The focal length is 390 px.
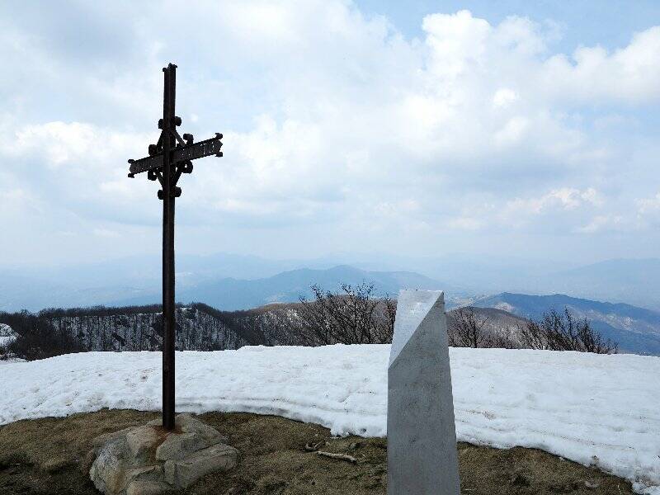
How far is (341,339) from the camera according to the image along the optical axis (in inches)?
1253

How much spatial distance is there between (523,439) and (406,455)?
393cm

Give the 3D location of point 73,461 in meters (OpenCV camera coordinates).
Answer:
(-4.77, 3.99, 7.25)

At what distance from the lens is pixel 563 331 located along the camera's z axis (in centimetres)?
2906

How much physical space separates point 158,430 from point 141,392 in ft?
14.2

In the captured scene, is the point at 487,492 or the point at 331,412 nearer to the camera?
the point at 487,492

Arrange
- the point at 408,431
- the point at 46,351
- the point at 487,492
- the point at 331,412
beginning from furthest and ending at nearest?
the point at 46,351 > the point at 331,412 > the point at 487,492 > the point at 408,431

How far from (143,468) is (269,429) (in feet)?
8.46

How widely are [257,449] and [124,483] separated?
7.18 ft

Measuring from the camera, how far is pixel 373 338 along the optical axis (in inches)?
1258

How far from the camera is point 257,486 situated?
5.91m

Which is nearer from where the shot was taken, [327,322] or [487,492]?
[487,492]

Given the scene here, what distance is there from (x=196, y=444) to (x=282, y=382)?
12.9 feet

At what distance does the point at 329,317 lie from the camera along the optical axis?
33.9m

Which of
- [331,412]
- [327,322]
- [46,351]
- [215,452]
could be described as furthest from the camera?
[46,351]

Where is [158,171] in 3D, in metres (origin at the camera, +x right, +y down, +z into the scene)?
(-3.44, -1.53, 7.82)

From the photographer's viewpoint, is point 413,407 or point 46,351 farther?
point 46,351

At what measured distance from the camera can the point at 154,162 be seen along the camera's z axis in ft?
25.6

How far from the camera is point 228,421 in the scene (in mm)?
8656

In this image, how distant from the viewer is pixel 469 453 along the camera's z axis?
6645 mm

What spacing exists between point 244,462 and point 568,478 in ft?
16.8

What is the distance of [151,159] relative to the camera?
789 cm

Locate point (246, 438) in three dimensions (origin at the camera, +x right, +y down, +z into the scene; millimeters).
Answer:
(-1652, 3768, 7676)
